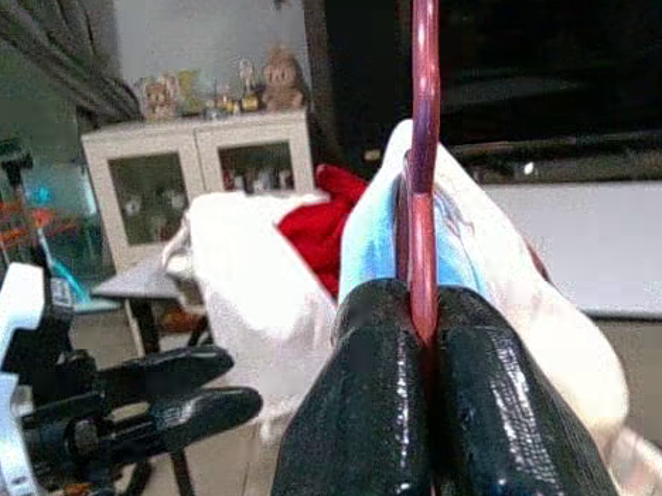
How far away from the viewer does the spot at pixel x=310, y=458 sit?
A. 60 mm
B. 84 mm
A.
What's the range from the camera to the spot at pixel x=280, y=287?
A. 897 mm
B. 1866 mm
A.
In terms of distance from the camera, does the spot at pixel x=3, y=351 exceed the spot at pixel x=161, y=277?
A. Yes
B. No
B.
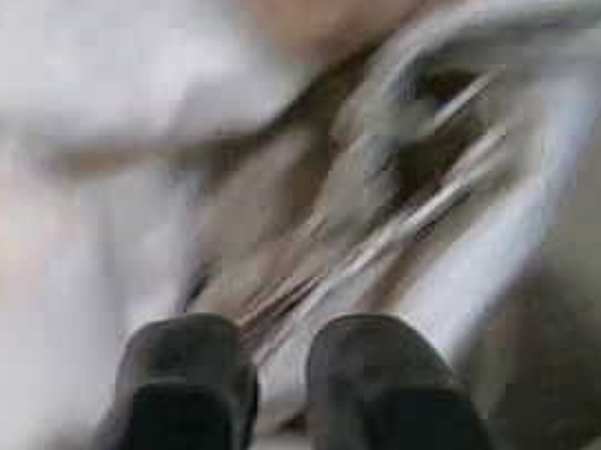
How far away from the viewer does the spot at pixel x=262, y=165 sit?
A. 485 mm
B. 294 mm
B.
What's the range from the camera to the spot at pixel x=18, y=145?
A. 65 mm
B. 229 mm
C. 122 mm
B.
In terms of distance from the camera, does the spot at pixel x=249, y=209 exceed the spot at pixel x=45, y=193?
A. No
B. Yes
B.
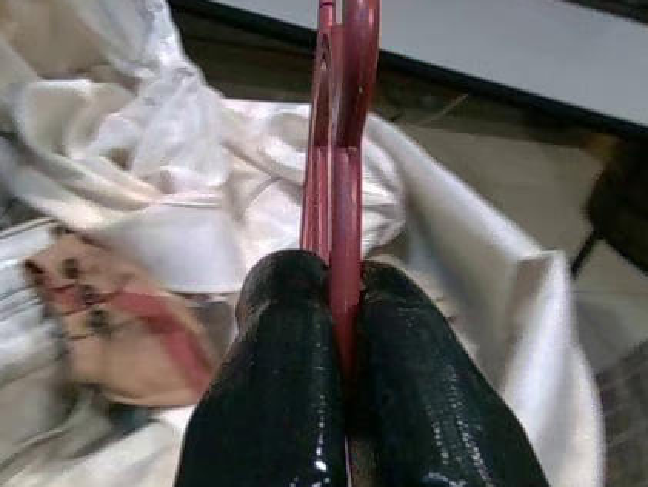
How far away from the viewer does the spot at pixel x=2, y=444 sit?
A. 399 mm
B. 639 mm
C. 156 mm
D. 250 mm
D.
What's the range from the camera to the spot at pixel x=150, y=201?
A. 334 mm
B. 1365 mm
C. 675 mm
A.
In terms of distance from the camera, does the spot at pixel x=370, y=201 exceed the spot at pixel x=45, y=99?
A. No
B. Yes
B.
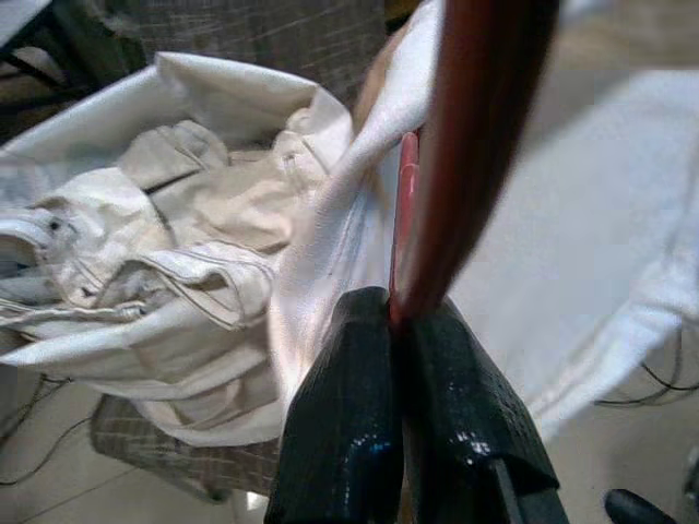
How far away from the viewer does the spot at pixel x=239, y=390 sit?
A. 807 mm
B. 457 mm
B.
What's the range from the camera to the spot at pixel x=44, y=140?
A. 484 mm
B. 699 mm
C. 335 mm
A.
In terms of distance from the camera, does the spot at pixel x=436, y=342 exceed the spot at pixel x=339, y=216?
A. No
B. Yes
A.
